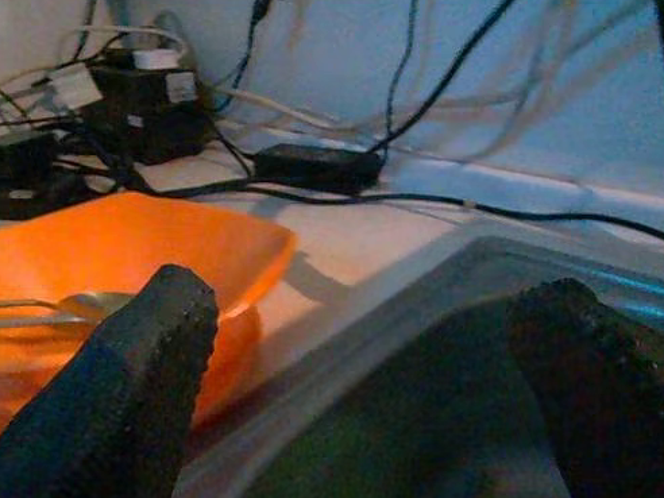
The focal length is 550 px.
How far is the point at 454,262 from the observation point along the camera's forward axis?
40.9 cm

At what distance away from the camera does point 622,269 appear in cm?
38.6

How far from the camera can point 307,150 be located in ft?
1.928

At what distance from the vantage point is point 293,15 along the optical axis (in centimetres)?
57.0

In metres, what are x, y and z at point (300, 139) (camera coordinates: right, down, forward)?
(-0.037, -0.126, 0.621)

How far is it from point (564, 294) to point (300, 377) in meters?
0.215

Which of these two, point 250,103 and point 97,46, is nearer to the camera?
point 250,103

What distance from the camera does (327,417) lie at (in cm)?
27.1

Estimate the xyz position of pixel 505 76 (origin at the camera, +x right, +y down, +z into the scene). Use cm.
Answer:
(14.2, -14.2, 44.2)

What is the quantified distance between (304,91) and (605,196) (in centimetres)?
32.9

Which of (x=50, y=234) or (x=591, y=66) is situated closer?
(x=50, y=234)

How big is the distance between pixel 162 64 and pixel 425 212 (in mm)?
376

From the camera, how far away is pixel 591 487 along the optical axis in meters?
0.078

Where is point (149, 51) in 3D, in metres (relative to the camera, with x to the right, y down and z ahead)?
(-0.217, -0.234, 0.642)

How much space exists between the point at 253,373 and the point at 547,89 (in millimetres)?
319

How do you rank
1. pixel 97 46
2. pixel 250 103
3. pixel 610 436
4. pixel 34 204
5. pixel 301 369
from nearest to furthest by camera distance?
pixel 610 436 → pixel 301 369 → pixel 34 204 → pixel 250 103 → pixel 97 46

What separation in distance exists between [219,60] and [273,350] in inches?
19.24

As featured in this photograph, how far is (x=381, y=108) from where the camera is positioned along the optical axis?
0.535 metres

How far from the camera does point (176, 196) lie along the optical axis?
0.532m

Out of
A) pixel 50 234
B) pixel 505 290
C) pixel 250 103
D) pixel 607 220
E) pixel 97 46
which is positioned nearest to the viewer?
pixel 50 234

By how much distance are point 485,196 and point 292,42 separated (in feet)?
0.886

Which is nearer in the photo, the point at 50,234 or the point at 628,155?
the point at 50,234

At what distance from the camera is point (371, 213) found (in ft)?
1.647
